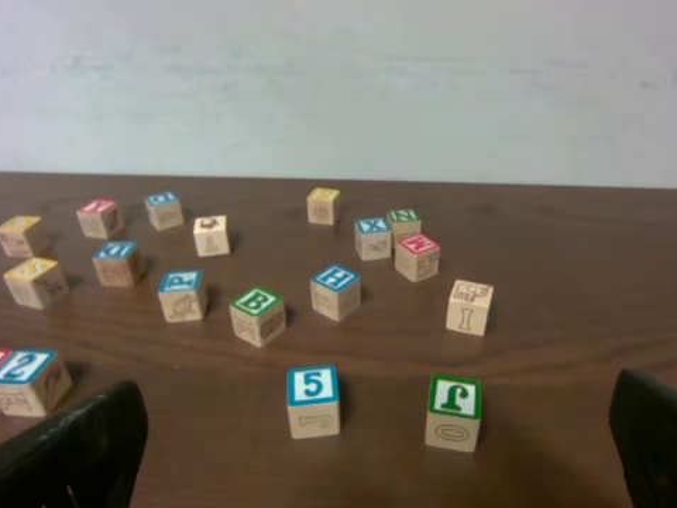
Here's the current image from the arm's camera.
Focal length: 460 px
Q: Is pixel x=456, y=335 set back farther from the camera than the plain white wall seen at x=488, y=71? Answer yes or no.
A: no
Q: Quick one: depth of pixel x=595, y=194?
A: 22.4 inches
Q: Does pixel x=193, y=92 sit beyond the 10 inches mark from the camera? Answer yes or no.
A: yes
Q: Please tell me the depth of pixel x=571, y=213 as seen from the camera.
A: 20.5 inches
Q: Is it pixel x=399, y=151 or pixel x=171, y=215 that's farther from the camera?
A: pixel x=399, y=151
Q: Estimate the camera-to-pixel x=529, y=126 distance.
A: 21.9 inches
